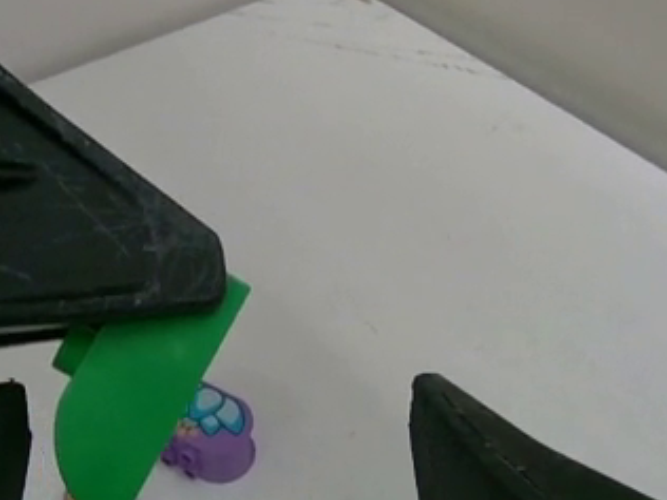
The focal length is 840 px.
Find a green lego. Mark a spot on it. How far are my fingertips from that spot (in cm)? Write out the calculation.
Where the fingertips would meet: at (219, 396), depth ≈ 14.9 cm
Green lego: at (129, 401), depth ≈ 13.7 cm
Ahead = object depth - fingertip depth = 13.7 - 14.9 = -1.2 cm
Right of the fingertips ≈ -1.4 cm
Down from the fingertips ≈ -0.1 cm
Distance = √(ahead² + right² + down²) = √((-1.2)² + (-1.4)² + (-0.1)²) = 1.8 cm
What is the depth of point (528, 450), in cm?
10.4
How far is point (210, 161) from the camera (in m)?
0.645
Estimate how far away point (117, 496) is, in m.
0.137
